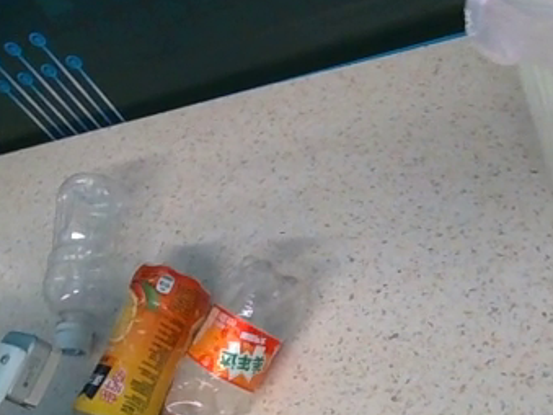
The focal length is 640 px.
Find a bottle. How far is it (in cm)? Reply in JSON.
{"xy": [237, 342], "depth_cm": 43.3}
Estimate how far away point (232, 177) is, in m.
0.601
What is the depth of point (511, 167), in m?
0.469
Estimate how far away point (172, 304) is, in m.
0.483
